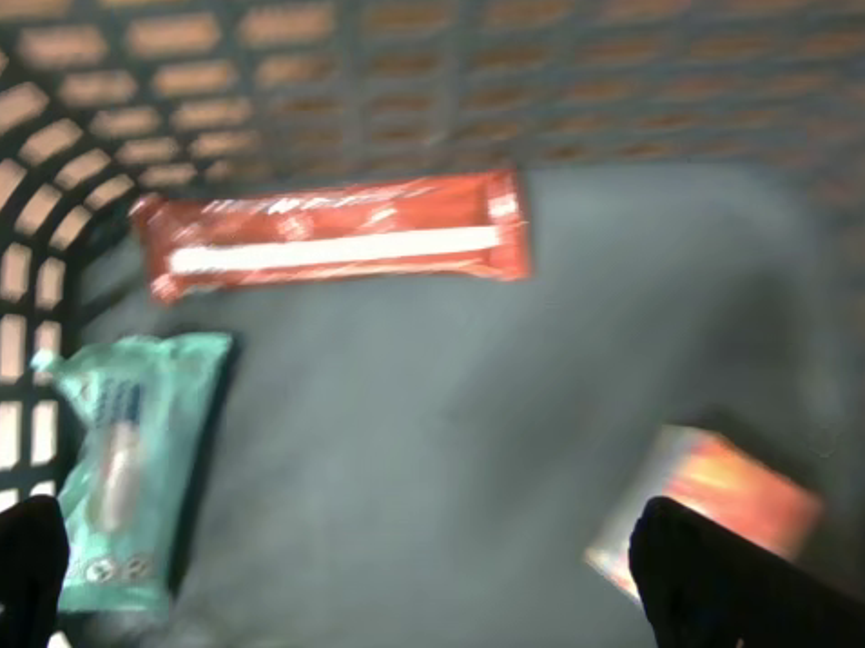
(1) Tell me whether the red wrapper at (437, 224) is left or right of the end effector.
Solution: Hmm, right.
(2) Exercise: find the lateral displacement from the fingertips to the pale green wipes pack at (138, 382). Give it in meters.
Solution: Roughly 0.088 meters to the left.
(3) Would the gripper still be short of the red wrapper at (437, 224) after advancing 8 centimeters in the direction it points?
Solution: Yes.
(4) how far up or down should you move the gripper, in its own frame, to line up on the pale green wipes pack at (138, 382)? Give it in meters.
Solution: Shift 0.060 meters down.
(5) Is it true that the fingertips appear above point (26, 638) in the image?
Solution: Yes.
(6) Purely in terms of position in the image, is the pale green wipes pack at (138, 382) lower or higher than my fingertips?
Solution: In the image, the pale green wipes pack at (138, 382) appears higher than the fingertips.
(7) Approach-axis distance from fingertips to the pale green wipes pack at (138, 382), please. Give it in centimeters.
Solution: About 14.1 centimeters along the axis.
